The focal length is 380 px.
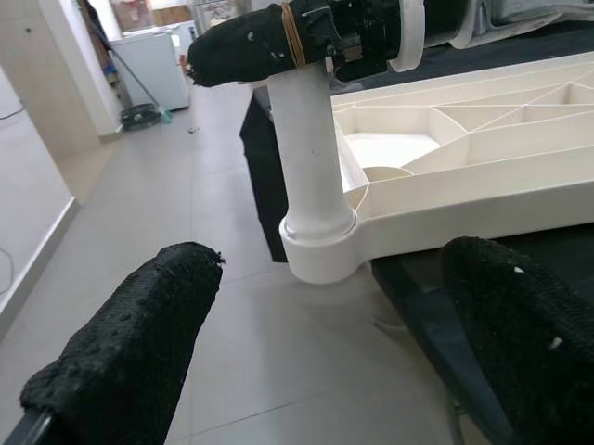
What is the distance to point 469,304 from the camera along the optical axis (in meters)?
0.087

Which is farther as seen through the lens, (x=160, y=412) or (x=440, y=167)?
(x=440, y=167)

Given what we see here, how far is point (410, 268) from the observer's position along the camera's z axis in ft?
0.830

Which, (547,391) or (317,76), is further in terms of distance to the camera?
(317,76)

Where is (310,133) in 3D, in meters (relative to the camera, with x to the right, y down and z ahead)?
(0.005, -0.051, 0.219)

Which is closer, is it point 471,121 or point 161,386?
point 161,386

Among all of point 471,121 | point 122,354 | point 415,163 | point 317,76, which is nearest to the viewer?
point 122,354

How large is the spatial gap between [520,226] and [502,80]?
0.265 metres

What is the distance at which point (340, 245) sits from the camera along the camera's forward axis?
0.250 metres

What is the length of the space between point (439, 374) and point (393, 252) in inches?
3.77

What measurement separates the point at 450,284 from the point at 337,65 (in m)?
0.142

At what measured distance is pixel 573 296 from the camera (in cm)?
6.7

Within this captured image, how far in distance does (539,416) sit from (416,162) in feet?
0.820

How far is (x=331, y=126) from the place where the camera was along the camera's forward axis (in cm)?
22.8

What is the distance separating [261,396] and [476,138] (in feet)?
2.727

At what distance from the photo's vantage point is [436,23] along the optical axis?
18.3 centimetres

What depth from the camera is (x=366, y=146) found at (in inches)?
16.24

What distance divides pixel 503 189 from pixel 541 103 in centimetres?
19.9

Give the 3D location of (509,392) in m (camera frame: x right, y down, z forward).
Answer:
(0.039, 0.032, 0.073)

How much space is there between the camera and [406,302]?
227mm

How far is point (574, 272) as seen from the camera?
0.229 metres

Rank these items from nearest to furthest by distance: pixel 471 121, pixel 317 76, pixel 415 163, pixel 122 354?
1. pixel 122 354
2. pixel 317 76
3. pixel 415 163
4. pixel 471 121

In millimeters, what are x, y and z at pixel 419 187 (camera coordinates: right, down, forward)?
(82, -24, 264)
